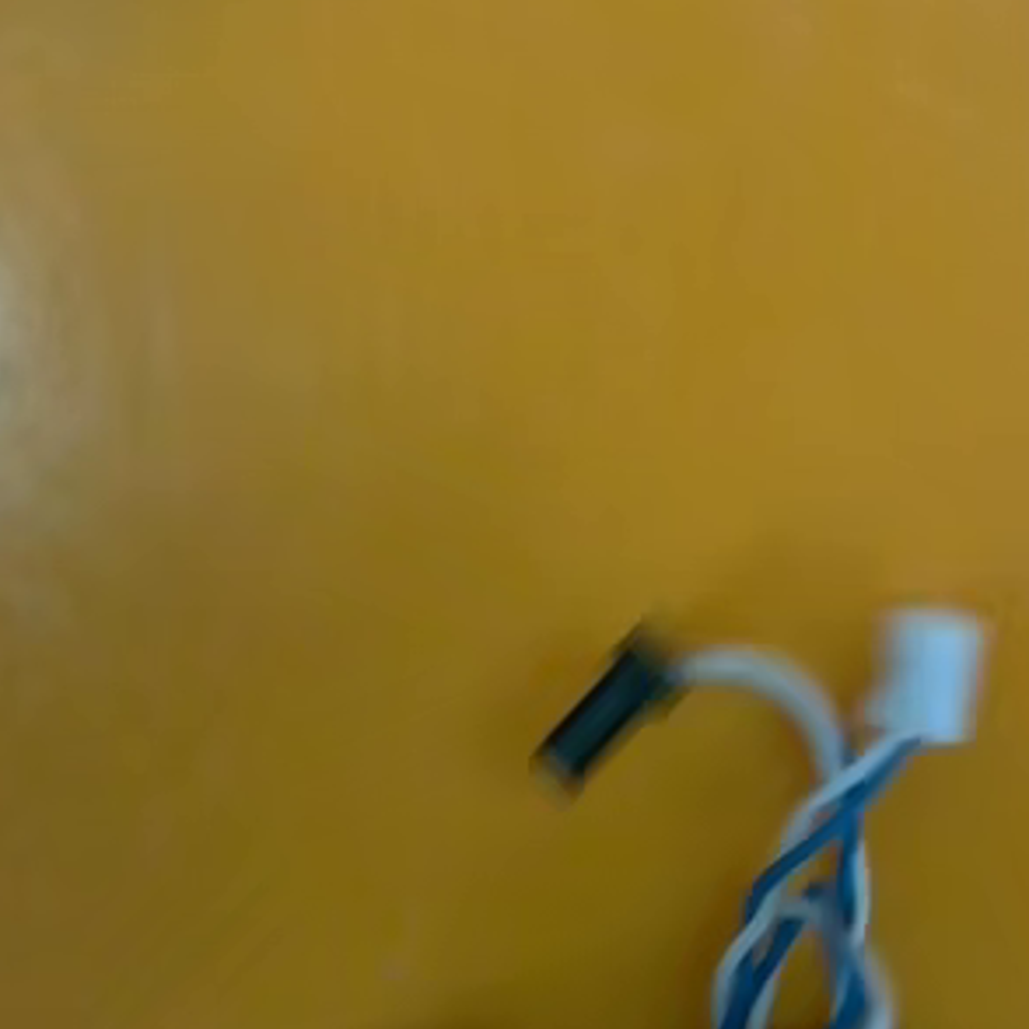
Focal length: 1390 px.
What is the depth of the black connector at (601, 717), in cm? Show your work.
True size ≈ 1.2 cm
Opposite edges: (550, 769), (664, 655)
Size in pixels = √((664 - 550)² + (769 - 655)²) = 161 px
Depth = focal length · true size / size in pixels = 1390 · 1.2 / 161 = 10.4 cm
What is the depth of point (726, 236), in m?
0.092
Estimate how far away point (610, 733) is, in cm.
9.7
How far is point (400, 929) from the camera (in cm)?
10.2
